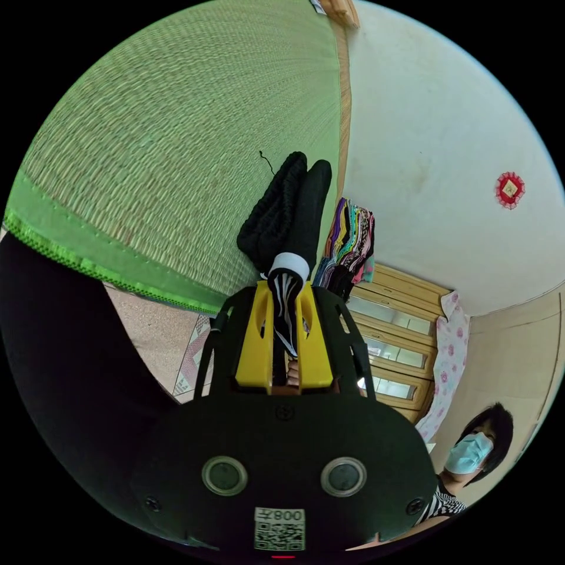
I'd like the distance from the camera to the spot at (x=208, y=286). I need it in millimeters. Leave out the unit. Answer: 145
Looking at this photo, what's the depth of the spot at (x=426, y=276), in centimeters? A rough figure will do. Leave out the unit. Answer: 124
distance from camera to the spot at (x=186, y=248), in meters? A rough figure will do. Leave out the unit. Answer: 0.11
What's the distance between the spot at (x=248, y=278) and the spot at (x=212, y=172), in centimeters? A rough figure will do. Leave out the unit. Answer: 14
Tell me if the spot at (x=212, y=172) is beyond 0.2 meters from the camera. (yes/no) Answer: No.
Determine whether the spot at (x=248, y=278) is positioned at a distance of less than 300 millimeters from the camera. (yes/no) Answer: Yes.
